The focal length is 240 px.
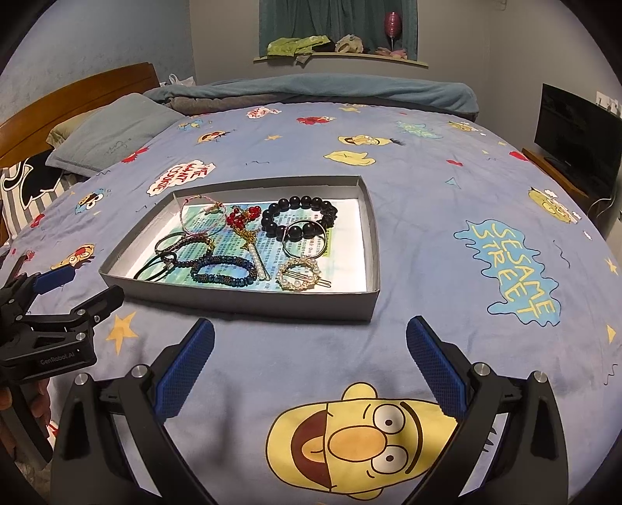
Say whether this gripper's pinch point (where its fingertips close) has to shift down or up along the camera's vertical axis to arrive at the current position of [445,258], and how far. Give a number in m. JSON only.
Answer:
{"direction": "up", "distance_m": 0.033}

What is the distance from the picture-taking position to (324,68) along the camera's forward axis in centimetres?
170.4

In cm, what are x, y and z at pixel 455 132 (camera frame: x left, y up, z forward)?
(-49.1, 40.5, 60.5)

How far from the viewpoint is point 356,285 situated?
0.20m

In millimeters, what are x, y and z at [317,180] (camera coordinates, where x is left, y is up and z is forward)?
(-12, 97, 303)

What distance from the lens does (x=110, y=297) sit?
13.4 cm

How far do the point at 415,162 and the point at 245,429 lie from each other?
0.48 metres

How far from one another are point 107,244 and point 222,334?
0.31 meters

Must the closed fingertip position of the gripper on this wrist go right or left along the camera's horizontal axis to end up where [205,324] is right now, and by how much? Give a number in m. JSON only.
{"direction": "left", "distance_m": 0.048}

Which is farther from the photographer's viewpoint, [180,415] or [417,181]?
[417,181]

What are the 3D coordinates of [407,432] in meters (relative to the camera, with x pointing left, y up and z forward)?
(-0.066, -0.117, 0.115)

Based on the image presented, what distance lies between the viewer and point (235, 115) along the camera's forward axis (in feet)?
2.85

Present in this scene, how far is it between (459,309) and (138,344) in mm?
297

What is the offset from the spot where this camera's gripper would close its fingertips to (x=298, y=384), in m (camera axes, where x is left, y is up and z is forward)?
(0.007, -0.053, 0.018)

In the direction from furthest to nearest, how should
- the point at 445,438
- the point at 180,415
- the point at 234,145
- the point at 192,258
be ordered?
the point at 234,145
the point at 192,258
the point at 180,415
the point at 445,438

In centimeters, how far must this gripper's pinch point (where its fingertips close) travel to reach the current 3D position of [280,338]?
5.3

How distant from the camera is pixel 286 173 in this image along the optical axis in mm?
394

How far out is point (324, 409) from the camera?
0.13m

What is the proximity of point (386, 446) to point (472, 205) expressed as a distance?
0.33 m

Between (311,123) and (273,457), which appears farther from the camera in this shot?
(311,123)

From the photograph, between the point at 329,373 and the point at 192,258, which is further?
the point at 192,258

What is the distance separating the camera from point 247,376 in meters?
0.15

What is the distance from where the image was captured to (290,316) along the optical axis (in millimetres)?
179

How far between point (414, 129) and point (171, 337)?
0.77 metres

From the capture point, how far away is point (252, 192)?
12.72 inches

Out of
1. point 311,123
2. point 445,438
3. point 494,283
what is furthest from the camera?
point 311,123

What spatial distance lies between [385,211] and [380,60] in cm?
220.6
